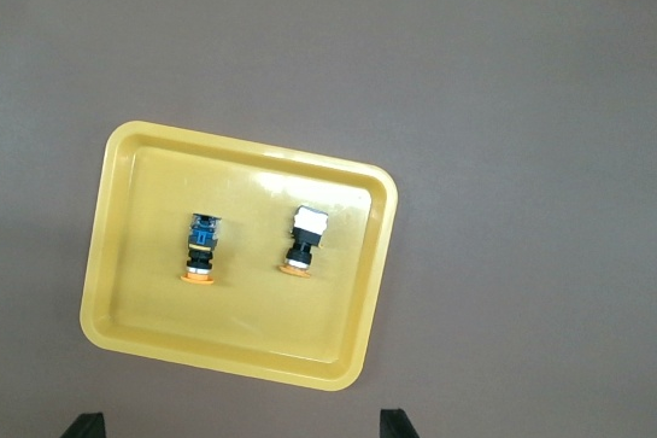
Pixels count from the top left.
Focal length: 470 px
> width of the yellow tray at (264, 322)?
roughly 33.0 centimetres
